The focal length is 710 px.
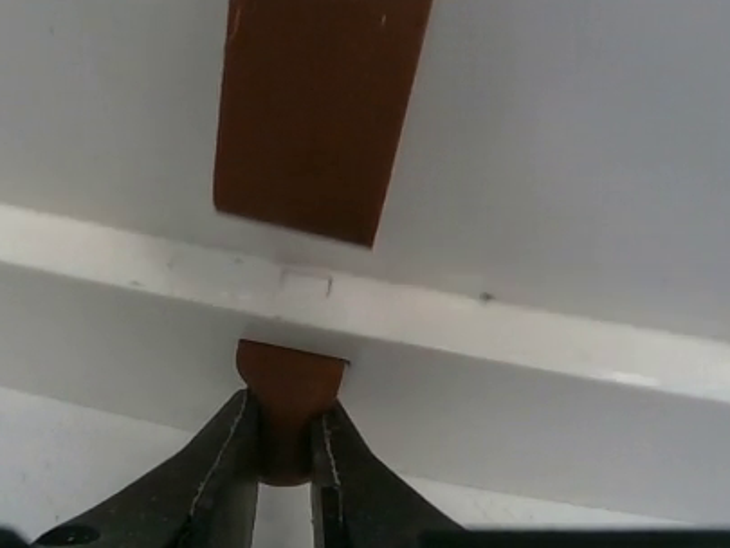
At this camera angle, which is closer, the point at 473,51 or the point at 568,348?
the point at 473,51

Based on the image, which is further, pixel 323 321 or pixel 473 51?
pixel 323 321

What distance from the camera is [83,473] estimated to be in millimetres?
166

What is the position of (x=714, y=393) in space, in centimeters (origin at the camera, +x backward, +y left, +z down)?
(-12.2, -5.9, 2.0)

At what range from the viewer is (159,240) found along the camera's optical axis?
4.76 inches

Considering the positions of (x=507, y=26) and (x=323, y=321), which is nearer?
(x=507, y=26)

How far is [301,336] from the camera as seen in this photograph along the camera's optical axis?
12.2 cm

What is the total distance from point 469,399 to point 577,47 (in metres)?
0.069

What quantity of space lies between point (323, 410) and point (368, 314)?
2.2 cm

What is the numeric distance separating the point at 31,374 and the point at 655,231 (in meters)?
0.136

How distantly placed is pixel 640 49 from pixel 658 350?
0.056 m

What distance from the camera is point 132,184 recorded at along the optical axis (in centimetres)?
11.3

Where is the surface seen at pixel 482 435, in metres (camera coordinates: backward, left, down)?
(-0.148, -0.024, 0.034)

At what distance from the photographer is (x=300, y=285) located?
12.1cm

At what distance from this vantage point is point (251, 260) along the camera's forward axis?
0.398 feet

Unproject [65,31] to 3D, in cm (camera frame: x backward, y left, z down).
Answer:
(-9.5, 4.0, -3.3)

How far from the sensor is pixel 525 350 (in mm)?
121

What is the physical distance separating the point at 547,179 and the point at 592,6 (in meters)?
0.025

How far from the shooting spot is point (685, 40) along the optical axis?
85 mm

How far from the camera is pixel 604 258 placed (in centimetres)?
11.2
